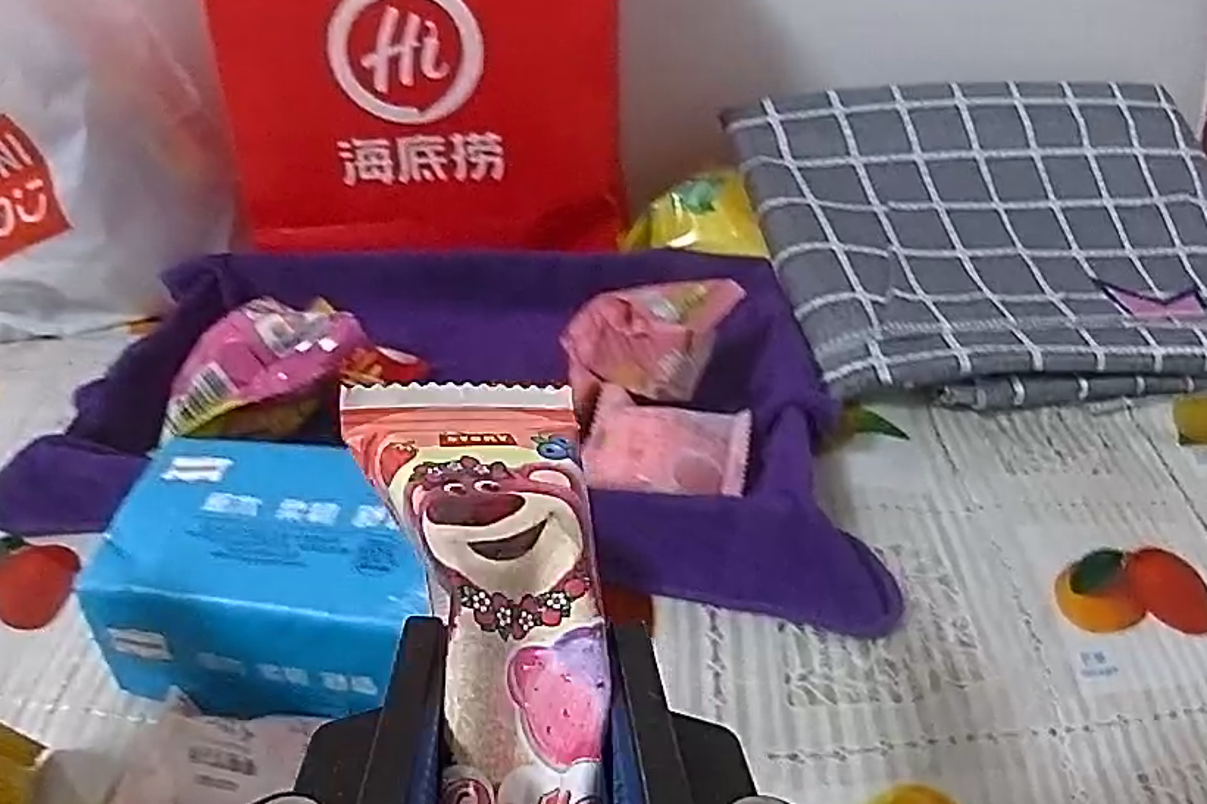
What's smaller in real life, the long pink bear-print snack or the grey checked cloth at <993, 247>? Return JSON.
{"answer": "long pink bear-print snack"}
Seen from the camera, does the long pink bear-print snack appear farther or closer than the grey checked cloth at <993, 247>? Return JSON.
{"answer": "closer"}
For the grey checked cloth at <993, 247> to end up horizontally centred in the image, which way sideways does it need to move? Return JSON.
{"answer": "left"}
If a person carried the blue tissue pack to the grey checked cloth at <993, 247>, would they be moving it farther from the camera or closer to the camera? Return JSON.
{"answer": "farther"}
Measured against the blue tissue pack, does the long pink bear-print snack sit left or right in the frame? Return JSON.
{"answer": "right"}
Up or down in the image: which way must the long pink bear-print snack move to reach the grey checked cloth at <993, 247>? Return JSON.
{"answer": "up"}
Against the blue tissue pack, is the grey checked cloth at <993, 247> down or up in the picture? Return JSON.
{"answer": "up"}
